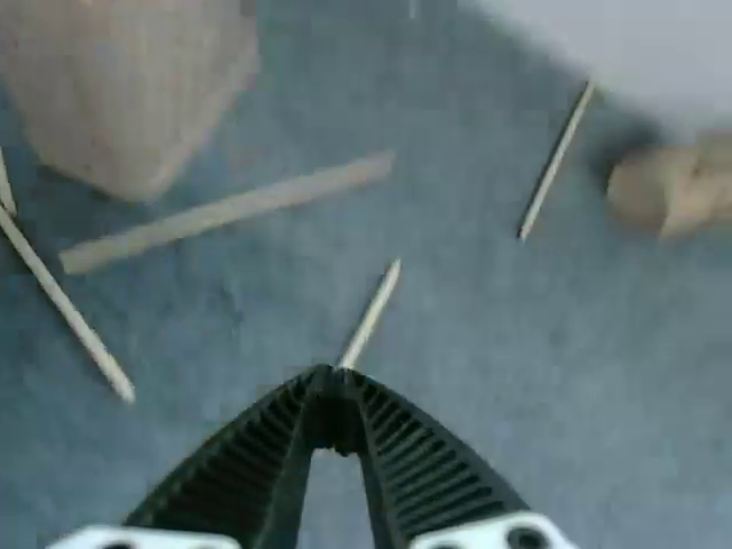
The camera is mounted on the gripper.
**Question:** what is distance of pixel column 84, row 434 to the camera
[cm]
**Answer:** 22.5 cm

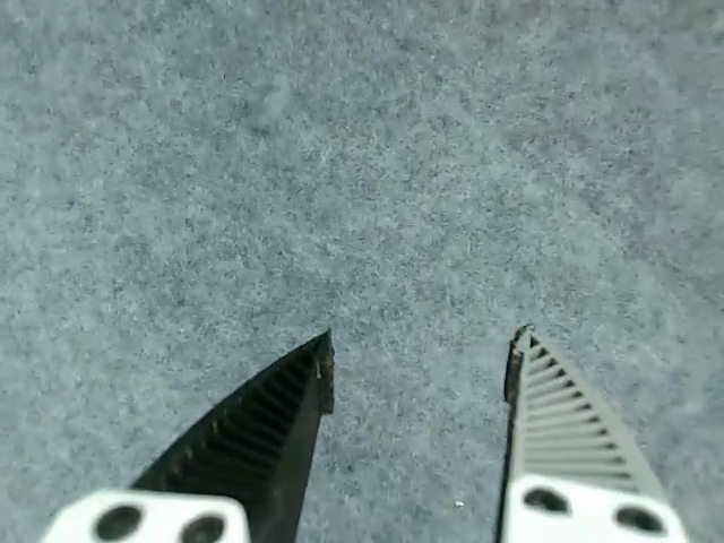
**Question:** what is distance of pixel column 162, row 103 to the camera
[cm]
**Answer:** 20.0 cm

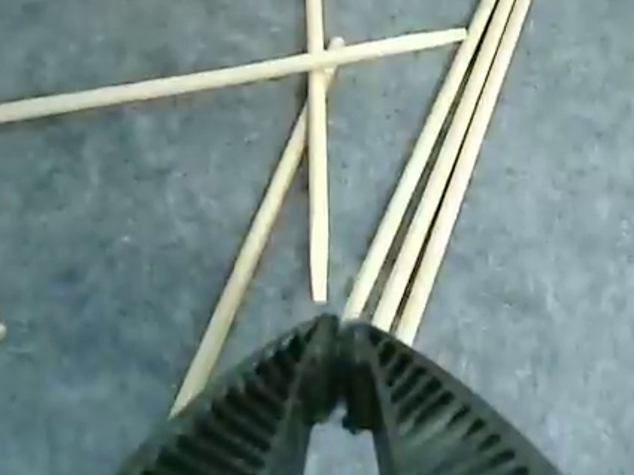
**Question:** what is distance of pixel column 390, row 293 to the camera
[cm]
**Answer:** 19.6 cm

